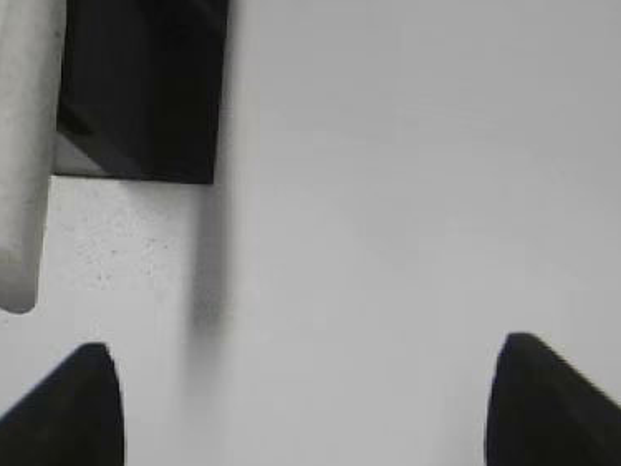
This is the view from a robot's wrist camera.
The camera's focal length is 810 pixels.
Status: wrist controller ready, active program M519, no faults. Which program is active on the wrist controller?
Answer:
The active program is M519.
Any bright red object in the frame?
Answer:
No, nothing red
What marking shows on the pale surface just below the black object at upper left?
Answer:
It has a scatter of small dark specks.
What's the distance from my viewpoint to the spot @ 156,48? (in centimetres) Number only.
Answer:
38.1
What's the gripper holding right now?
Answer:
Nothing is visible between the two dark fingers at the bottom.
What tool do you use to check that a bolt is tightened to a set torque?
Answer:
A torque wrench
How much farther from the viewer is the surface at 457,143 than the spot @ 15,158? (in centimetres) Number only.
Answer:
14.7
